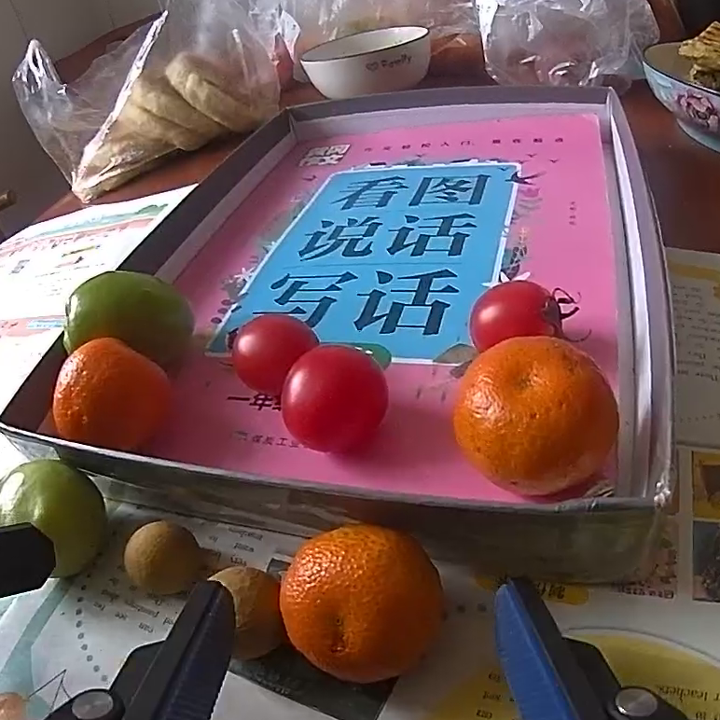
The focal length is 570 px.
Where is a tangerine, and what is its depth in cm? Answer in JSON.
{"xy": [360, 602], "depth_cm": 12.2}
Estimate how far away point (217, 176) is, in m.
0.303
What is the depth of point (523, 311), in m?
0.170
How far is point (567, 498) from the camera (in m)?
0.141
